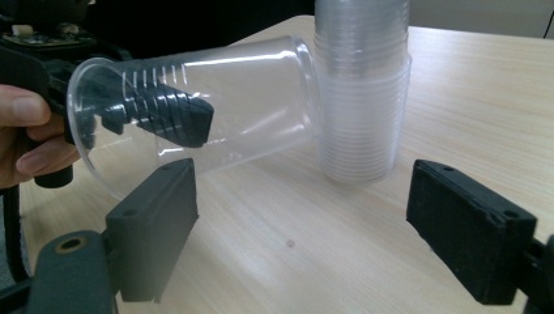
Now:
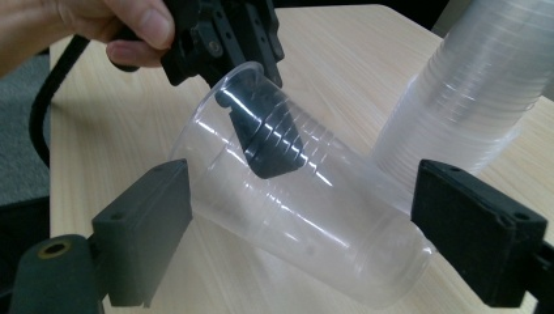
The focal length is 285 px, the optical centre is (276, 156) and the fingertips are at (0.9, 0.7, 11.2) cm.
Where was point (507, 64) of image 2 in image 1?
[367, 12]
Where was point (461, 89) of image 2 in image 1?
[347, 48]
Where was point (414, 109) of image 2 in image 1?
[324, 82]
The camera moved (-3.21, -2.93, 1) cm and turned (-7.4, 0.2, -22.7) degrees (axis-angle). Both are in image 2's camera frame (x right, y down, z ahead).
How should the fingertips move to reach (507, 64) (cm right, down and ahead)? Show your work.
In image 1: (367, 12)
Lens distortion: small
With the camera's turn undone = (367, 12) rotated by (7.4, -0.2, 22.7) degrees = (431, 15)
Disparity in x = 431 − 507 = -76 px
Pixels from centre = 431 − 276 = 155 px
Depth = (focal length × move right − pixels from centre × move ahead) ÷ disparity = (285 × (-3.21) − 155 × 1) ÷ (-76) = (-914.85 − 155) ÷ (-76) = -1069.85 ÷ (-76) = 14.1 cm
Right of the camera ≈ 11.6 cm
Down from the camera ≈ -4.6 cm
From the fingertips = (right, down, depth) − fingertips = (11.6, -4.6, 14.1) − (0.9, 0.7, 11.2) = (10.7, -5.3, 2.9) cm
Would closing now pinch that exact spot? no
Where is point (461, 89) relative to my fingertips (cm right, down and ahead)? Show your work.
In image 1: (347, 48)
Lens distortion: small
With the camera's turn undone = (347, 48) rotated by (7.4, -0.2, 22.7) degrees = (395, 43)
Disparity in x = 395 − 461 = -66 px
Pixels from centre = 395 − 276 = 119 px
Depth = (focal length × move right − pixels from centre × move ahead) ÷ disparity = (285 × (-3.21) − 119 × 1) ÷ (-66) = (-914.85 − 119) ÷ (-66) = -1033.85 ÷ (-66) = 15.7 cm
Right of the camera ≈ 10.4 cm
Down from the camera ≈ -3.7 cm
From the fingertips = (right, down, depth) − fingertips = (10.4, -3.7, 15.7) − (0.9, 0.7, 11.2) = (9.5, -4.4, 4.5) cm
Would closing now pinch that exact spot? no
